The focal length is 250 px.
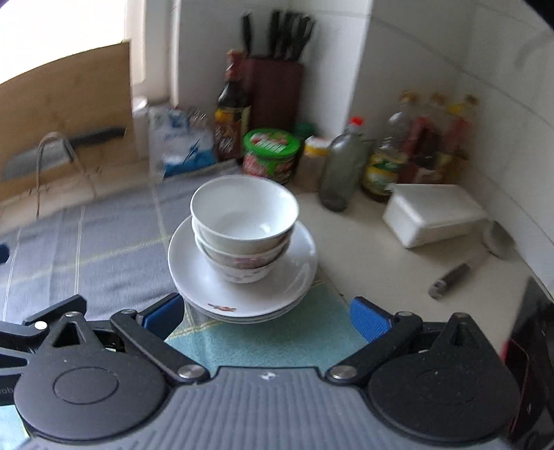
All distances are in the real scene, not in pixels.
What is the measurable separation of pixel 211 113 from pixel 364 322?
1.664ft

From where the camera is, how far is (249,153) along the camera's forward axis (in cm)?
46.1

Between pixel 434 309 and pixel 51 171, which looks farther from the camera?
pixel 51 171

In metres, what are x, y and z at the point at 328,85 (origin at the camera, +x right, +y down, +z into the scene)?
(0.120, -0.283, 0.423)

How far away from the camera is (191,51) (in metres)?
0.429

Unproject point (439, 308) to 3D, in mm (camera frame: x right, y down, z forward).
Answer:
(259, 111, 306)

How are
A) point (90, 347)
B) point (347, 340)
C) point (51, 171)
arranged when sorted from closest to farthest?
point (90, 347)
point (347, 340)
point (51, 171)

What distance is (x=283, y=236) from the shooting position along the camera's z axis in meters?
0.253

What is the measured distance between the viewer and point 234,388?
0.050m

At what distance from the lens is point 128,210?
0.403 m

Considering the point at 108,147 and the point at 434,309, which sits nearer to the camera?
the point at 434,309

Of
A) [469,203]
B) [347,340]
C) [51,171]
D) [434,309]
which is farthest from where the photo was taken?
[469,203]

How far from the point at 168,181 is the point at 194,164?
61 millimetres

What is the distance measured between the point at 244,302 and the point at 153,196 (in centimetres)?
27.9

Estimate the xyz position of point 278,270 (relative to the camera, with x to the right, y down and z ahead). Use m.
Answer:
(0.017, 0.046, 0.318)

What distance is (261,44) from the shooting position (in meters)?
0.456

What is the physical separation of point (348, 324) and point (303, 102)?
450 millimetres

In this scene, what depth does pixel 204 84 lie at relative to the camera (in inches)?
19.37

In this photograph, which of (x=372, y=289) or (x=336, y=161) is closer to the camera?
(x=372, y=289)

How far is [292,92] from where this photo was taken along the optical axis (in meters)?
0.481

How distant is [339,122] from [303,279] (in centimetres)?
30.1

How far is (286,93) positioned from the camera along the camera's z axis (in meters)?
0.478

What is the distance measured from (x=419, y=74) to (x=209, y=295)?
57.1 centimetres
